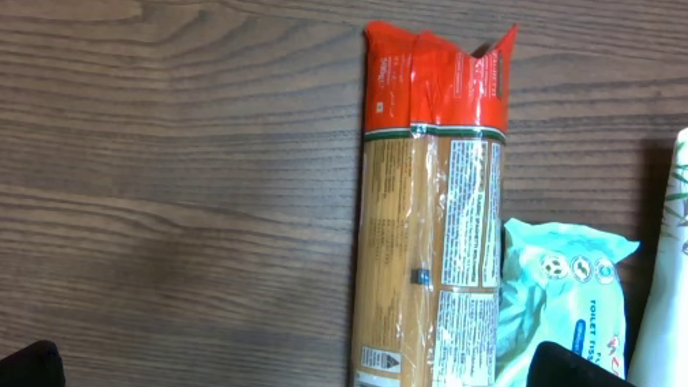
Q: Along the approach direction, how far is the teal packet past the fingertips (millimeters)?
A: Roughly 124 millimetres
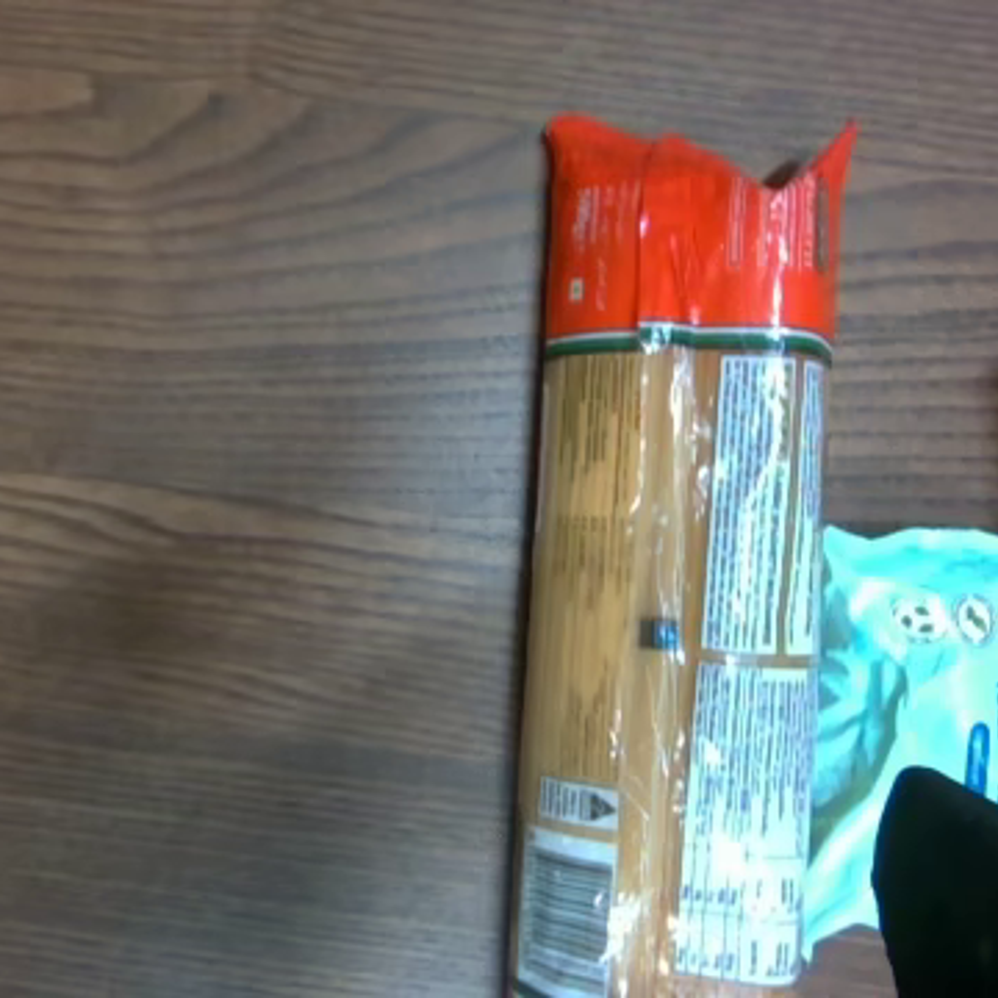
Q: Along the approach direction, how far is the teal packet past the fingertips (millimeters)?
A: Roughly 124 millimetres
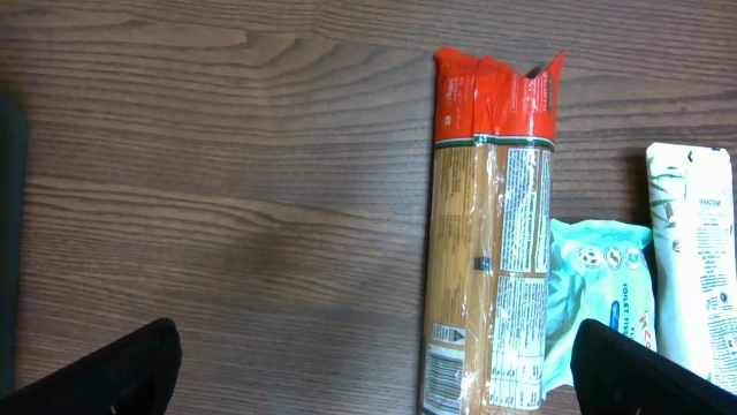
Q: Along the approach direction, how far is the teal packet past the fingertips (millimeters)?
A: Roughly 126 millimetres
